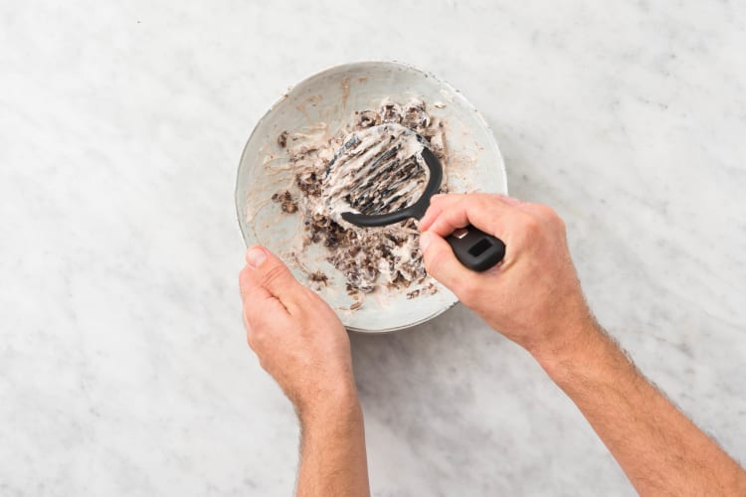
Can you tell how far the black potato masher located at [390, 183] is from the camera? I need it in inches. 32 in.
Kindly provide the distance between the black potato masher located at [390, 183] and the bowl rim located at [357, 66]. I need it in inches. 4 in.
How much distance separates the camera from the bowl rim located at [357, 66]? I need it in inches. 32 in.
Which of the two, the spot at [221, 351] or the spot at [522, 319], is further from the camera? The spot at [221, 351].
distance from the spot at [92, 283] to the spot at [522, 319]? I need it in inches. 17 in.
